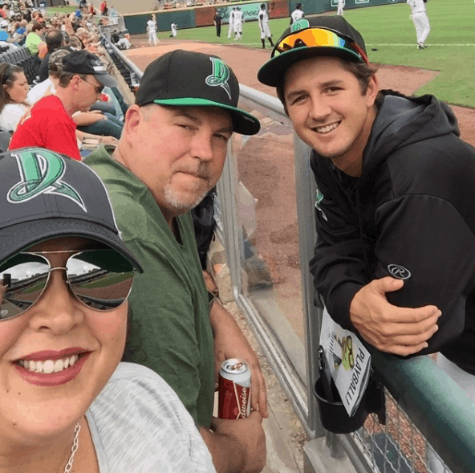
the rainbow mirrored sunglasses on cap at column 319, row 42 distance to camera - 1.5 meters.
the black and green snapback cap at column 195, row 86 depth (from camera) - 1.6 meters.
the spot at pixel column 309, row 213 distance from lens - 1.8 meters.
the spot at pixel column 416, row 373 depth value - 1.1 meters.
